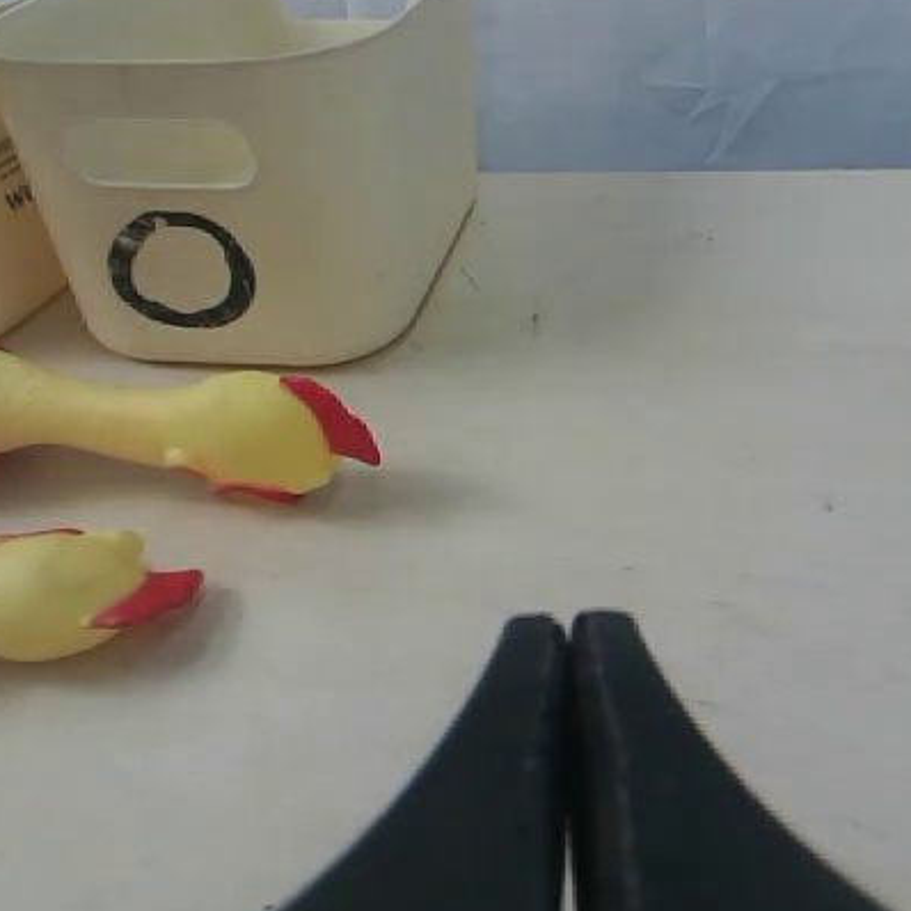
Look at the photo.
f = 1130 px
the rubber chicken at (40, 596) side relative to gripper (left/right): left
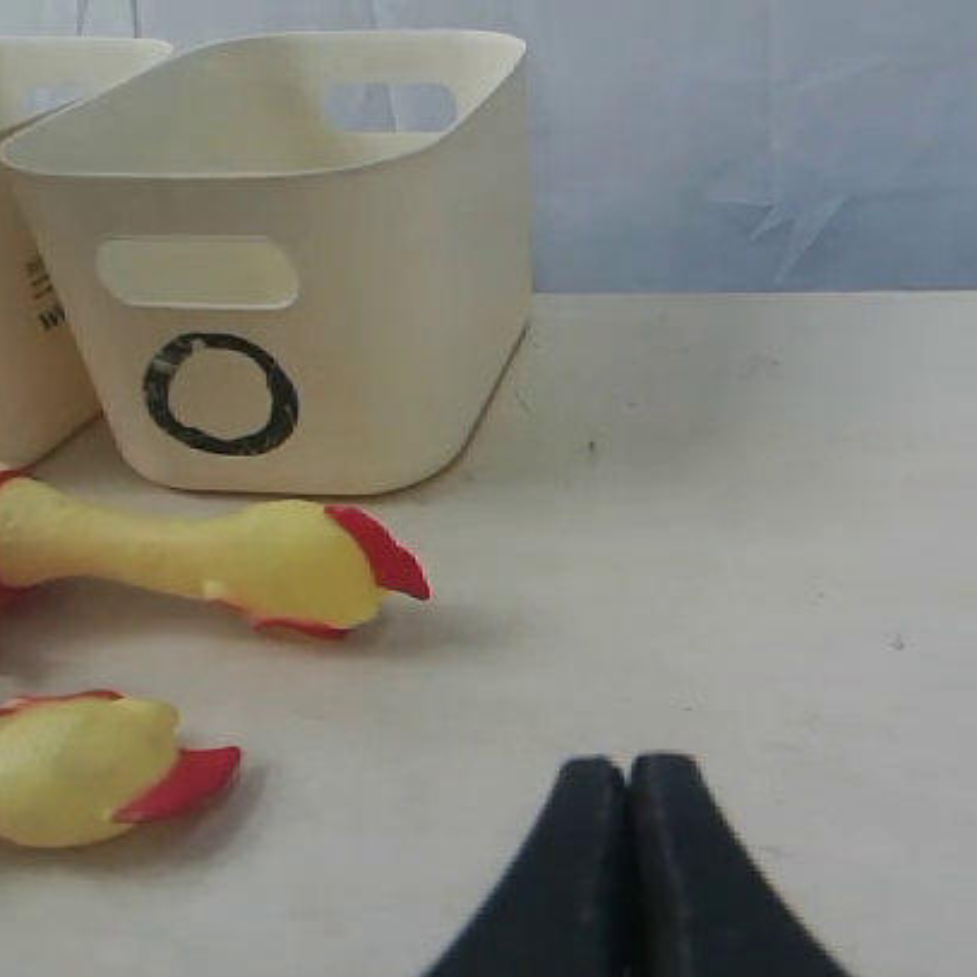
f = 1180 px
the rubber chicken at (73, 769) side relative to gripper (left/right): left
